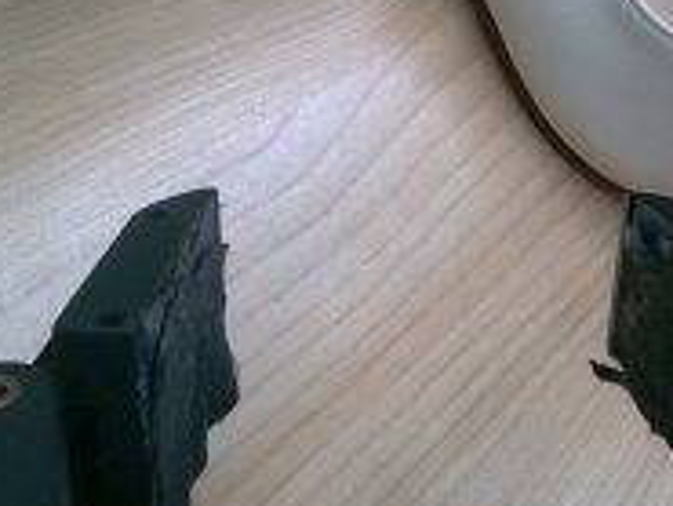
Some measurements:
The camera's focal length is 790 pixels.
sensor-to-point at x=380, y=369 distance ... 15.7 centimetres
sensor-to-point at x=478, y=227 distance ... 17.6 centimetres
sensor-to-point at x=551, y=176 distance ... 18.8 centimetres
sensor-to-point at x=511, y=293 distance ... 17.3 centimetres
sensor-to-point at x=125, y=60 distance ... 16.0 centimetres
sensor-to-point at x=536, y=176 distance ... 18.7 centimetres
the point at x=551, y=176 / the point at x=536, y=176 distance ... 0.4 centimetres
